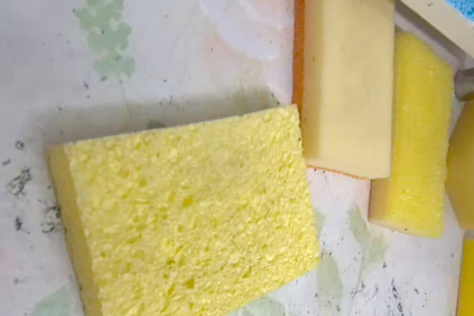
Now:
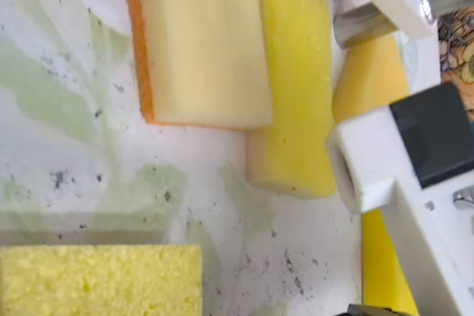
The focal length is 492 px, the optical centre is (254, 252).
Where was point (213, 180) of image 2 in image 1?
[343, 220]
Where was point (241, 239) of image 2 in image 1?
[358, 268]
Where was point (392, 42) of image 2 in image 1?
out of view
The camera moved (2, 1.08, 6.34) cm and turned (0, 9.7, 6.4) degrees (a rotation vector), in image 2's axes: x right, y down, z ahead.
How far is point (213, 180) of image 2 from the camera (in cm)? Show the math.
In image 1: (343, 220)
Lens distortion: small, but non-square pixels can throw off triangulation
Depth ≈ 23.6 cm
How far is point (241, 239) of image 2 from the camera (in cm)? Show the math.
In image 1: (358, 268)
Lens distortion: small
Without the rotation = (358, 268) rotated by (0, -9.7, -6.4) degrees = (274, 261)
Shift in x = 274 − 241 = 33 px
Pixels from centre = 274 − 254 = 20 px
Depth = (focal length × move right − pixels from centre × move ahead) ÷ shift = (492 × 2 − 20 × 6.34) ÷ 33 = (984 − 126.8) ÷ 33 = 857.2 ÷ 33 = 26.0 cm
